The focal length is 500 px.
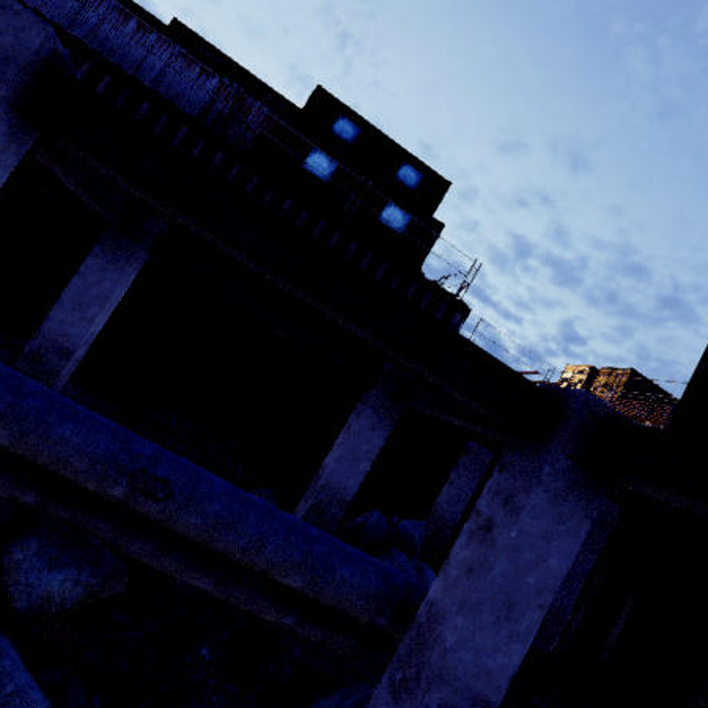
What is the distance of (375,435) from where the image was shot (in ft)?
28.8

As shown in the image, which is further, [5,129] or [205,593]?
[205,593]

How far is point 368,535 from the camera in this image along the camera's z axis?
1140 cm

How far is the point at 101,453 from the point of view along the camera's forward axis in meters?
5.00

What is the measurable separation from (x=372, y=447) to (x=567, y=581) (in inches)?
189

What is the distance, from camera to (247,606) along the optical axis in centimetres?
601

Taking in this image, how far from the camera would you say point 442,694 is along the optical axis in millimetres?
3724

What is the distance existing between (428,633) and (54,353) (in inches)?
260

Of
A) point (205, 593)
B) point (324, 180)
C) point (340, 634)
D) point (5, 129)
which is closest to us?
point (5, 129)

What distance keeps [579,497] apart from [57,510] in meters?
5.22

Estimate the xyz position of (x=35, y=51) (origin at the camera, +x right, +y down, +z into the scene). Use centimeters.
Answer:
(-192, -183, 305)

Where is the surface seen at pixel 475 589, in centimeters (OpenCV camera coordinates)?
(93, 179, 383)

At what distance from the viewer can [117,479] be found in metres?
5.02

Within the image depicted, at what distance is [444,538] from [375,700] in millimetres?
10945

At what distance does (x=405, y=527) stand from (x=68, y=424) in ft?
30.4

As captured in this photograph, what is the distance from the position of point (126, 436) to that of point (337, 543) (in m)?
2.60

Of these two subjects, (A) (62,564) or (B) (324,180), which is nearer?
(A) (62,564)

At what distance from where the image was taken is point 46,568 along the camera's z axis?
544 cm

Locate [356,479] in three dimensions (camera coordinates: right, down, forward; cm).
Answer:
(5, 217, 871)

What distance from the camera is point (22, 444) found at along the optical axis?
4.85 metres

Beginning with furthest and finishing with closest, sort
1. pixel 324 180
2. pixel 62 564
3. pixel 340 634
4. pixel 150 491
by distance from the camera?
1. pixel 324 180
2. pixel 340 634
3. pixel 62 564
4. pixel 150 491

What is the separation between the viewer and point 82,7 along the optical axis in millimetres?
13977
